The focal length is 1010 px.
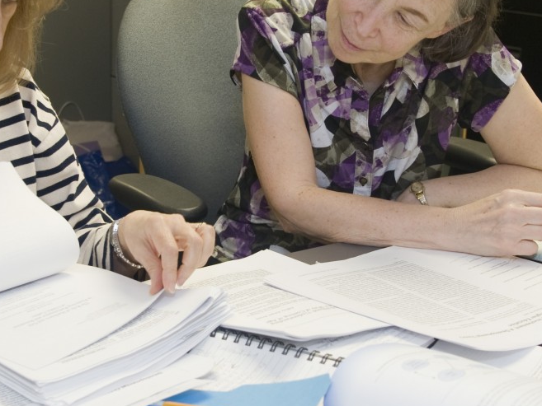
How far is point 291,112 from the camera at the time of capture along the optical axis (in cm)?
141

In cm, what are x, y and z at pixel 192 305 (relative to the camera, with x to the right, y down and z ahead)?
(-7, 10, 94)

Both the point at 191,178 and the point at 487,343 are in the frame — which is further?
the point at 191,178

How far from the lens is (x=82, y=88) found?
3.30m

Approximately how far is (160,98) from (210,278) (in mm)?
512

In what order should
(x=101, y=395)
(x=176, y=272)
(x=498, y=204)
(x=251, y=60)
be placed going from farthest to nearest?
(x=251, y=60), (x=498, y=204), (x=176, y=272), (x=101, y=395)

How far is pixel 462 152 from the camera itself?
64.5 inches

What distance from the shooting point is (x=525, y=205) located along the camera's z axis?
3.93 ft

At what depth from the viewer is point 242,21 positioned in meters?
1.46

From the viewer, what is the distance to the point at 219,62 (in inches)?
63.3

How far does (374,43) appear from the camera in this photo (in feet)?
4.45

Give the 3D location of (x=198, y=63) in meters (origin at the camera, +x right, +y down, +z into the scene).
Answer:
(-0.11, -0.22, 1.58)

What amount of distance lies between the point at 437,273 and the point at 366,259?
84 mm

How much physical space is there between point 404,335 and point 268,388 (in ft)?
0.60

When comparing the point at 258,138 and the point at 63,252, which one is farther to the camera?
the point at 258,138

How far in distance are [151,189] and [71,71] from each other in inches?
78.1

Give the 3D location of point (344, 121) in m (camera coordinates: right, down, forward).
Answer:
(0.11, -0.12, 1.49)

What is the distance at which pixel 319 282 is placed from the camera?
1.08 metres

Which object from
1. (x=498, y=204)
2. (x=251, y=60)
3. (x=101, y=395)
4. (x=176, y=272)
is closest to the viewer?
(x=101, y=395)

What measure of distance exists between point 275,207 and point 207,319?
0.45m

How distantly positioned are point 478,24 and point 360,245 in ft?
1.37

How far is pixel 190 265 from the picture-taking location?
1025mm

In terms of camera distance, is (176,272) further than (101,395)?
Yes
